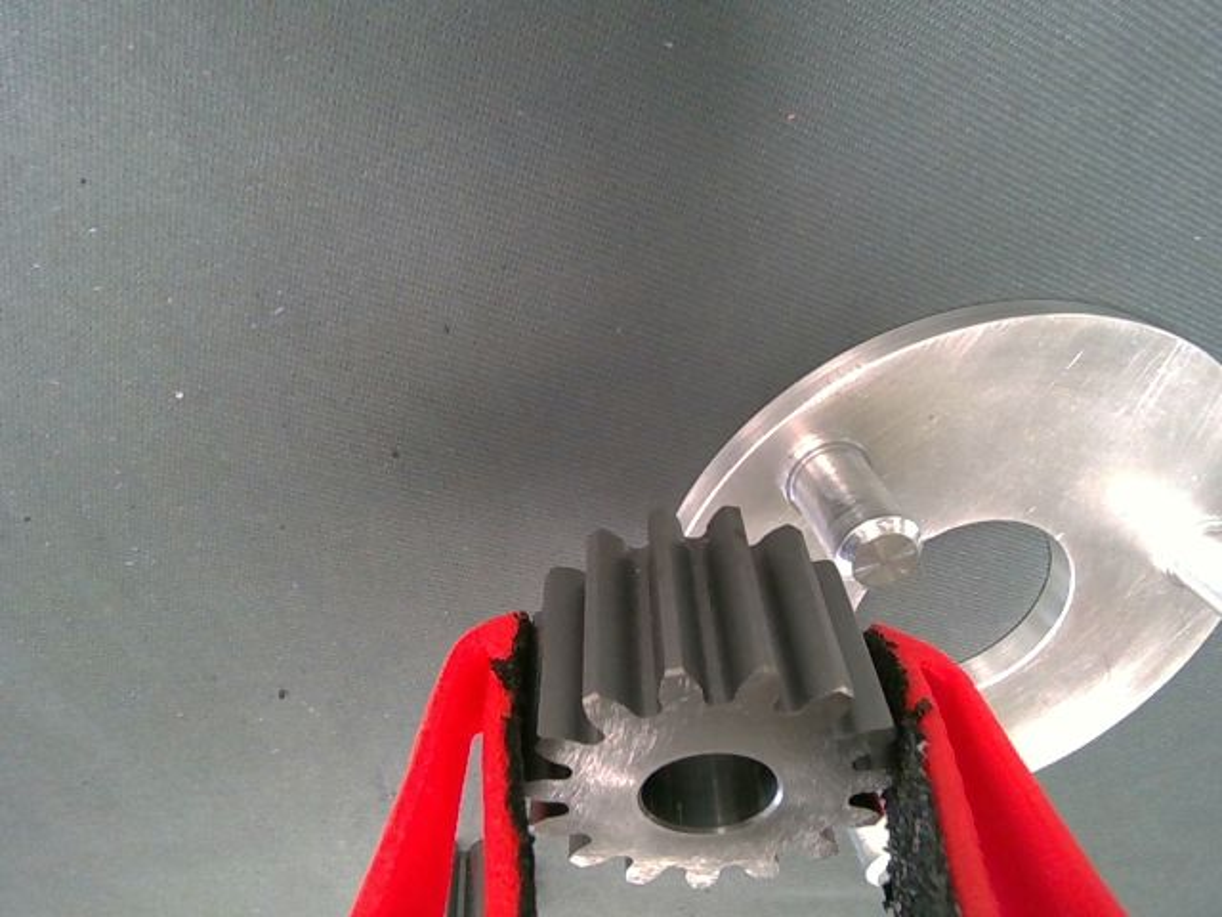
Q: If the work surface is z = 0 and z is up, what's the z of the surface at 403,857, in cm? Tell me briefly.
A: The surface at 403,857 is 8.1 cm above the work surface.
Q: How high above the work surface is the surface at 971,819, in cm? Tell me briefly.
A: Measured up from the work surface, the surface at 971,819 is at 8.2 cm.
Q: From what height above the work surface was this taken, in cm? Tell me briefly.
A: The lens's height over the work surface is 12.1 cm.
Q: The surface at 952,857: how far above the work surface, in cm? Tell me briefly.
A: The surface at 952,857 is 8.5 cm above the work surface.
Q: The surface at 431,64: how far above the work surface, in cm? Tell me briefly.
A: The surface at 431,64 is 0.0 cm above the work surface.
